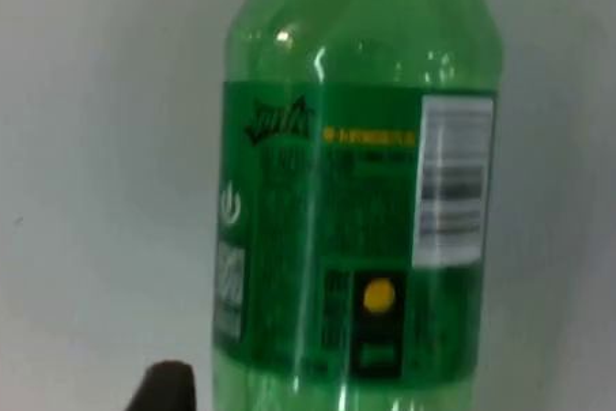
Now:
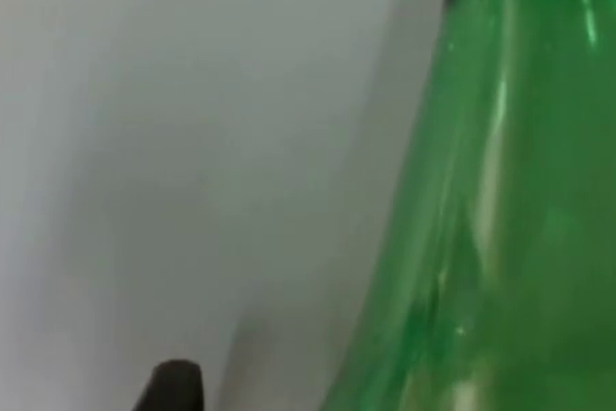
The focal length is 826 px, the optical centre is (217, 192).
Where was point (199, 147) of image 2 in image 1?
out of view
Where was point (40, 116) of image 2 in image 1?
out of view
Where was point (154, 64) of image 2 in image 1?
out of view
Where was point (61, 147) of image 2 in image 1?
out of view
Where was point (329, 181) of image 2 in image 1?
out of view
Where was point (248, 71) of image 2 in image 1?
out of view
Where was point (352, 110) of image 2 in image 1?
out of view
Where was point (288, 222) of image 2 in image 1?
out of view
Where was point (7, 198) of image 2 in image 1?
out of view
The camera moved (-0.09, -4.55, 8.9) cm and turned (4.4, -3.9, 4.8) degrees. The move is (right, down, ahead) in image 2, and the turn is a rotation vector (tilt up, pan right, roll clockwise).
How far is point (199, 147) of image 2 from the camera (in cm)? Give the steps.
Match in image 1: out of view, so can't triangulate
Estimated depth ≈ 13.1 cm
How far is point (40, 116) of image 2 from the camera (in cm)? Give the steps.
Match in image 1: out of view, so can't triangulate
Estimated depth ≈ 13.3 cm
